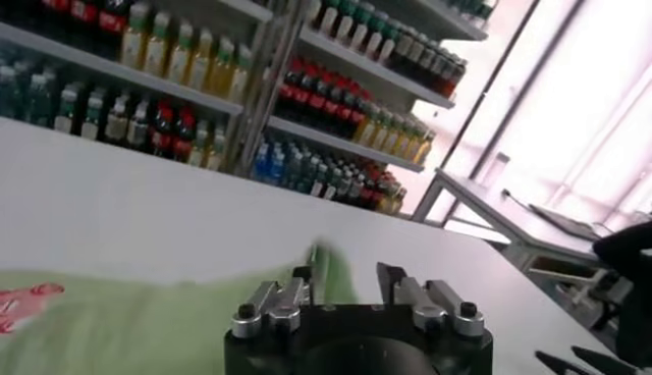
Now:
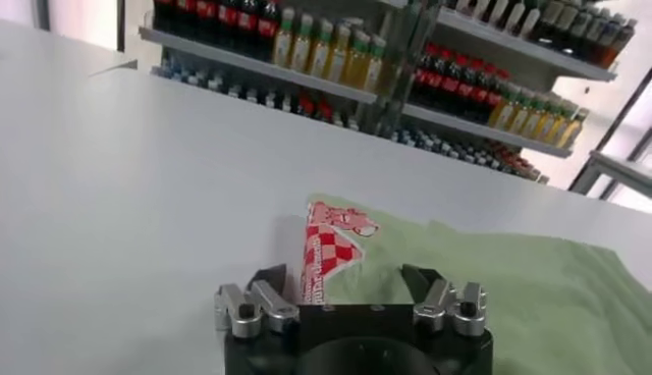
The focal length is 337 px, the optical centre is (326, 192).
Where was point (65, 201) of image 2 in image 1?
out of view
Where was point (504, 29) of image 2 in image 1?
[365, 54]
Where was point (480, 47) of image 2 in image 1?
[349, 66]
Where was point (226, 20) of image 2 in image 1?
[53, 6]
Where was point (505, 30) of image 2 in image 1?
[366, 55]
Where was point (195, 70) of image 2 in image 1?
[14, 59]
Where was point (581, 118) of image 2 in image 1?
[430, 139]
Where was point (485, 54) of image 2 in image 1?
[354, 73]
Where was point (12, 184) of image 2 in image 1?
out of view
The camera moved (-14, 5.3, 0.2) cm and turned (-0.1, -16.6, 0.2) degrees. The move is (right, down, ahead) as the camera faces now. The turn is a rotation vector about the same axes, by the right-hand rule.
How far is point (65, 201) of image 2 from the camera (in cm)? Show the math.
Same point in image 1: out of view, so can't triangulate
Estimated depth: about 24.2 cm
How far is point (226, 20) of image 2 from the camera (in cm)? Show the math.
Same point in image 1: (53, 6)
Lens distortion: small
Corrected for the turn = (53, 6) rotated by (0.1, 16.6, -0.2) degrees = (186, 36)
Disparity in x = 186 - 226 = -40 px
Pixels from centre = 186 - 326 = -140 px
Depth = (focal length * move right - pixels from centre * move ahead) / disparity = (337 * (-14) - (-140) * 0.2) / (-40) = (-4718 - (-28)) / (-40) = -4690 / (-40) = 117.2 cm
